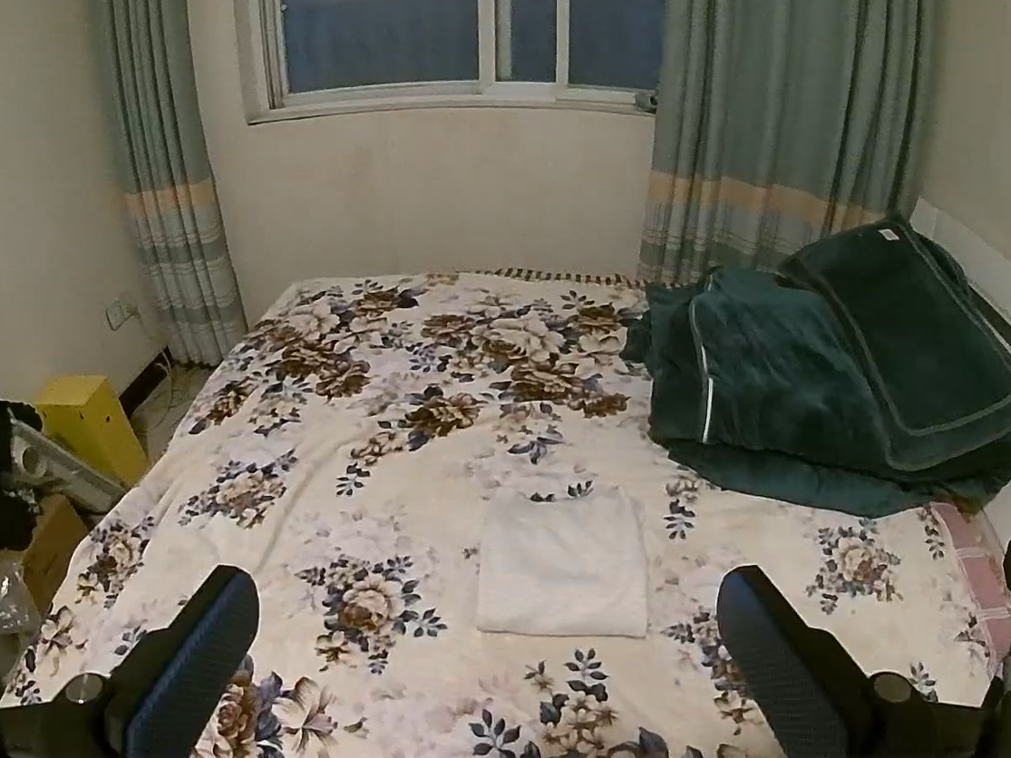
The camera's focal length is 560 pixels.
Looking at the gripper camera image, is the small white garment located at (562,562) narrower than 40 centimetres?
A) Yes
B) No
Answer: A
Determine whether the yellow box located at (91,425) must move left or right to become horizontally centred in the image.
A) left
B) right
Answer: B
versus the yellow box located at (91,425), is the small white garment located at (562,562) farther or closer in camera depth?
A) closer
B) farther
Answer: A
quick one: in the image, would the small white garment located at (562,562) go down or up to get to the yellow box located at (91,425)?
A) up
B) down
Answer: A
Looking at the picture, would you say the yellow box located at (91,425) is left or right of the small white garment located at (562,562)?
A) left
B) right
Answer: A
